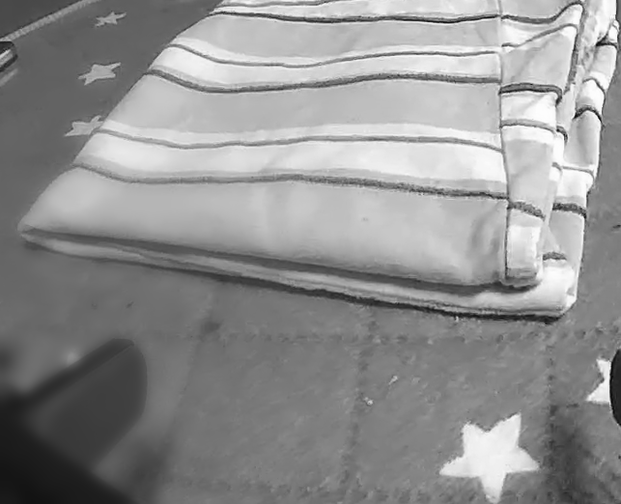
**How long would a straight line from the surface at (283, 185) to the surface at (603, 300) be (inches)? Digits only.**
4.4

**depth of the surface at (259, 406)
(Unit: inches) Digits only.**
8.1

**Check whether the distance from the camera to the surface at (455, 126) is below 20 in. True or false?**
true

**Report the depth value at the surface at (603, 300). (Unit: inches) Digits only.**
8.4

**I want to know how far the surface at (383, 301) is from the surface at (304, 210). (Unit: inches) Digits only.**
1.5

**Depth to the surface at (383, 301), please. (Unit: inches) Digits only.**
9.0

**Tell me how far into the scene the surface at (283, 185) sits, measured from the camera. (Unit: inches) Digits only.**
9.6

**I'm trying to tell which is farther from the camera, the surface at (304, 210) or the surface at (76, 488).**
surface at (304, 210)

